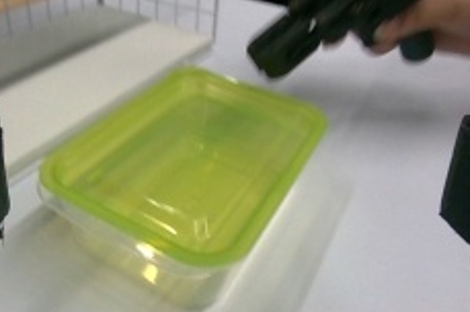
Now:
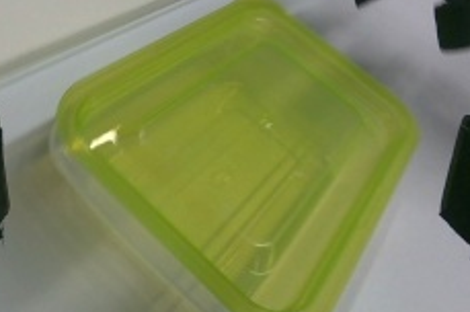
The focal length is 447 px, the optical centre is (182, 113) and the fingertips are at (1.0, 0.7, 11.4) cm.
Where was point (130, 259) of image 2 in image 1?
[126, 274]
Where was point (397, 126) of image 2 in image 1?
[308, 120]
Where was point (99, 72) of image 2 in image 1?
[68, 142]
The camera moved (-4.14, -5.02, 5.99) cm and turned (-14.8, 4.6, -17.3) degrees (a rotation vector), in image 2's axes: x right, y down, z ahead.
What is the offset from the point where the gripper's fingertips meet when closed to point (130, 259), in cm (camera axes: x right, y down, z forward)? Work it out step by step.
In image 1: (126, 274)
Lens distortion: small
With the camera's turn undone = (126, 274) rotated by (14.8, -4.6, 17.3) degrees = (66, 127)
Shift in y = 127 - 259 = -132 px
Pixels from centre = 127 - 113 = 14 px
Depth = (focal length * move down - pixels from centre * move ahead) / shift = (447 * (-5.02) - 14 * 5.99) / (-132) = (-2243.94 - 83.86) / (-132) = -2327.8 / (-132) = 17.6 cm
Right of the camera = (x - centre x) * depth / focal length = (130 - 182) * 17.6 / 447 = -2.0 cm
Down from the camera = (y - centre y) * depth / focal length = (259 - 113) * 17.6 / 447 = 5.7 cm
From the fingertips = (right, down, depth) - fingertips = (-2.0, 5.7, 17.6) - (1.0, 0.7, 11.4) = (-3.0, 5.0, 6.2) cm
If I closed now, would that point be between the fingertips? no
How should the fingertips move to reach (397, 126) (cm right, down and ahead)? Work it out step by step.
In image 1: (308, 120)
Lens distortion: small
With the camera's turn undone = (308, 120) rotated by (14.8, -4.6, 17.3) degrees = (282, 38)
Shift in x = 282 - 397 = -115 px
Pixels from centre = 282 - 182 = 100 px
Depth = (focal length * move right - pixels from centre * move ahead) / shift = (447 * (-4.14) - 100 * 5.99) / (-115) = (-1850.58 - 599) / (-115) = -2449.58 / (-115) = 21.3 cm
Right of the camera = (x - centre x) * depth / focal length = (397 - 182) * 21.3 / 447 = 10.2 cm
Down from the camera = (y - centre y) * depth / focal length = (126 - 113) * 21.3 / 447 = 0.6 cm
From the fingertips = (right, down, depth) - fingertips = (10.2, 0.6, 21.3) - (1.0, 0.7, 11.4) = (9.2, -0.1, 9.9) cm
If I closed now, would that point be between the fingertips? no
